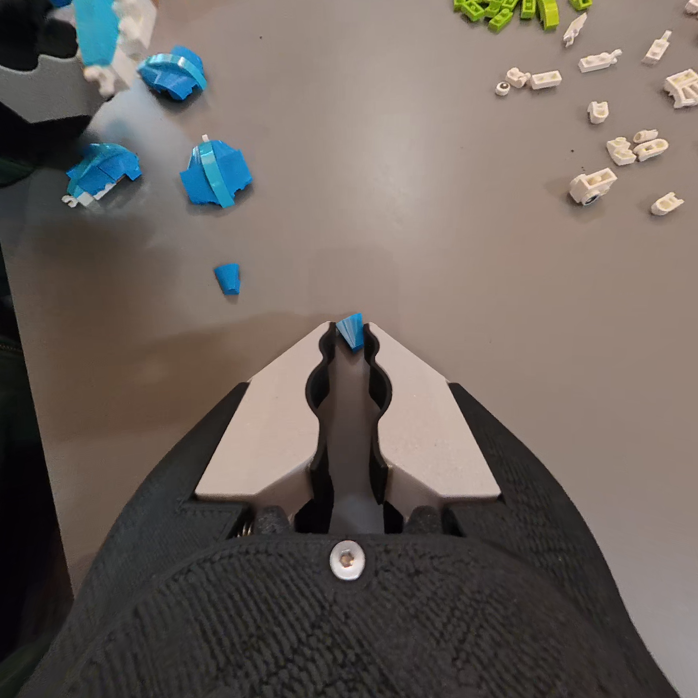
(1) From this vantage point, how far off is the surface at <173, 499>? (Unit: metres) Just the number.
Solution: 0.063
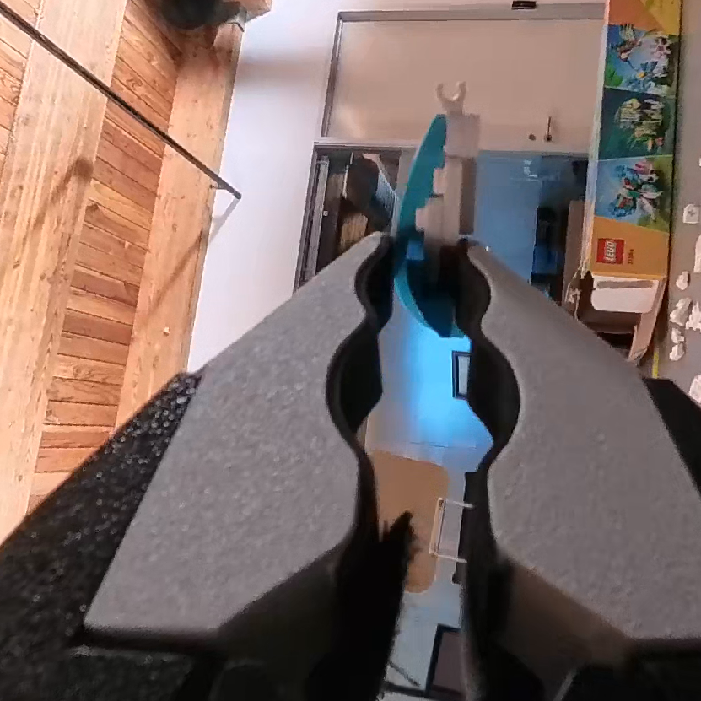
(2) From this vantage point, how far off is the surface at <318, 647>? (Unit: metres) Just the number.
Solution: 0.075
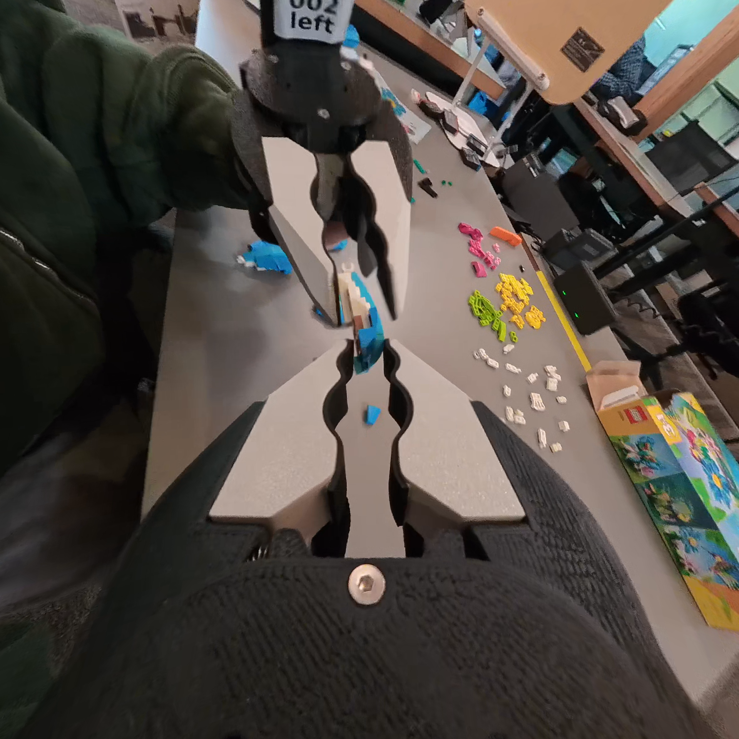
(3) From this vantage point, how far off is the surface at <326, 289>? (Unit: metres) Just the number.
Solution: 0.145
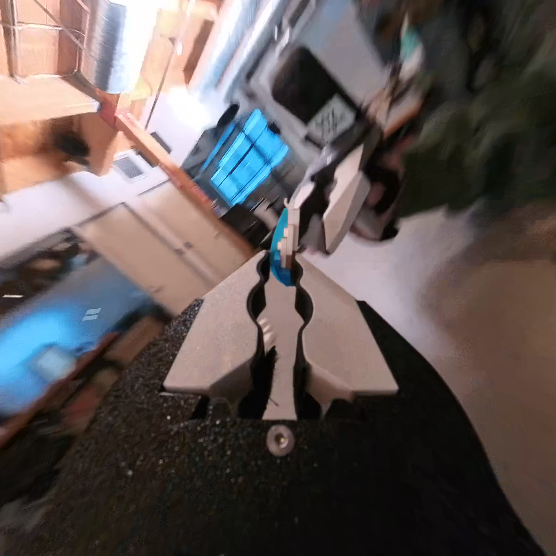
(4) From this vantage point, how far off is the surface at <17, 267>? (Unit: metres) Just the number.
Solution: 2.975
